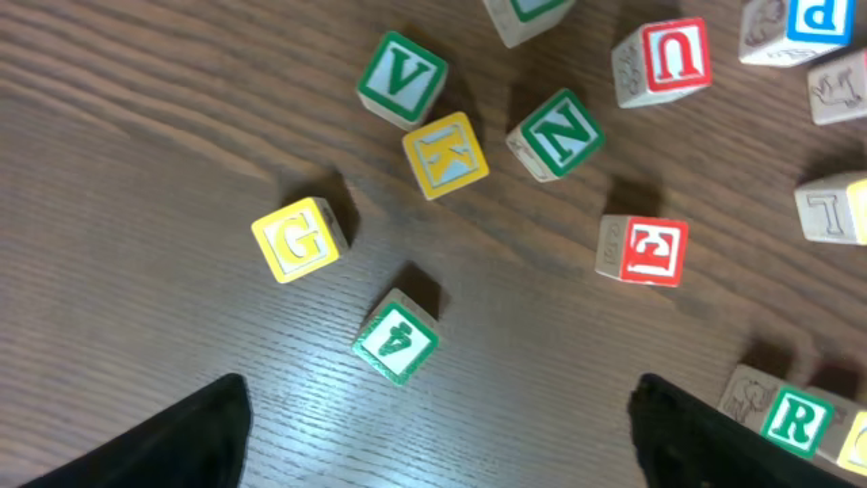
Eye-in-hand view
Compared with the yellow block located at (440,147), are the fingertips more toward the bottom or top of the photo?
bottom
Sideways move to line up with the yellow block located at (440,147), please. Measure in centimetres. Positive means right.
0.2
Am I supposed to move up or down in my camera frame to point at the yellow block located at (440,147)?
up
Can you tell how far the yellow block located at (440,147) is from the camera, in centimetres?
19.3
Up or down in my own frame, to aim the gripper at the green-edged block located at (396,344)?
down
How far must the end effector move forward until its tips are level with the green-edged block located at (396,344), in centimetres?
8.7
